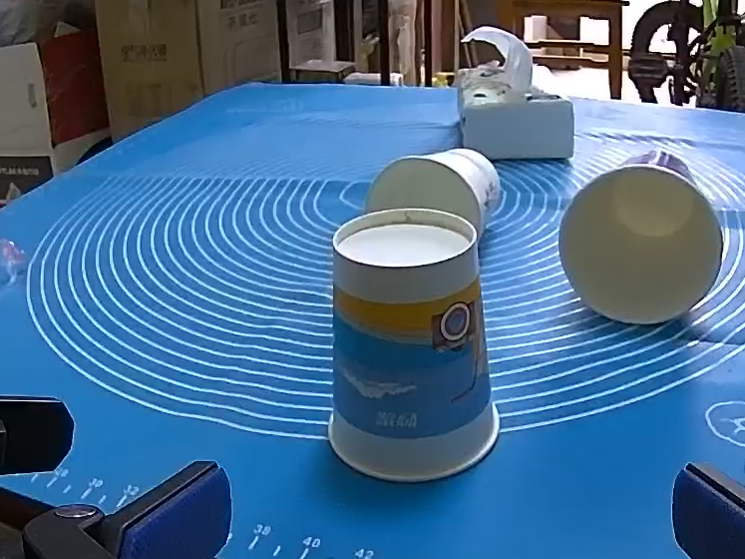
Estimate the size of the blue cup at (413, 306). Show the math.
Physical size ≈ 10.1 cm
Endpoints: (413, 208), (413, 482)
Size in the image = 482 − 208 = 274 px
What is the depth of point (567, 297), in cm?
38.9
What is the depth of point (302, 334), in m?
0.36
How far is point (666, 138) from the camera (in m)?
0.65
